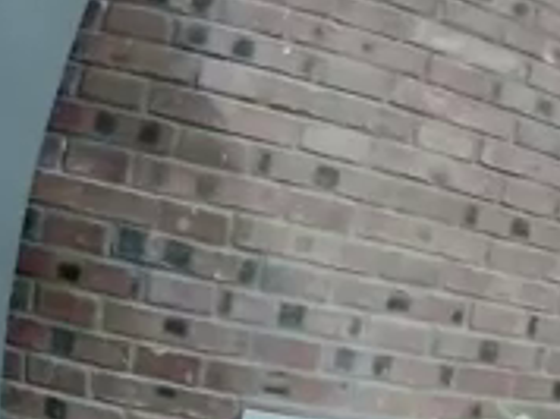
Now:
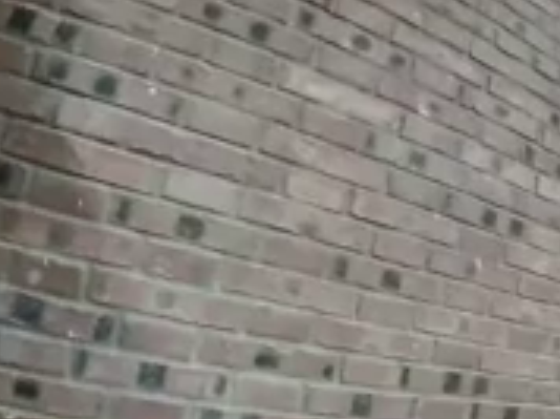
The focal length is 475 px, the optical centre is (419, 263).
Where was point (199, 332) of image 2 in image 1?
[335, 275]
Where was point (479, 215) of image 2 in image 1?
out of view
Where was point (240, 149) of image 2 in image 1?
[372, 102]
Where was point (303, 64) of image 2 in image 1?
[428, 17]
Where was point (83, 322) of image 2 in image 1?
[228, 266]
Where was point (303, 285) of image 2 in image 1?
[434, 231]
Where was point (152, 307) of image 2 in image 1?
[292, 251]
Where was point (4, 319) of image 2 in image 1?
[156, 263]
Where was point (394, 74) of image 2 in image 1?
[519, 22]
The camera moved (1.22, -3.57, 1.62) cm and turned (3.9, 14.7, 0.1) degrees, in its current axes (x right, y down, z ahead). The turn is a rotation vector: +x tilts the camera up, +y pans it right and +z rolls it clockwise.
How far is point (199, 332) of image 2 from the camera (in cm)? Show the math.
In image 1: (335, 275)
Lens distortion: too large to triangulate
Estimated depth ≈ 70.9 cm
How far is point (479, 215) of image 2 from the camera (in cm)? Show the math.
In image 1: out of view, so can't triangulate
Estimated depth ≈ 99.7 cm
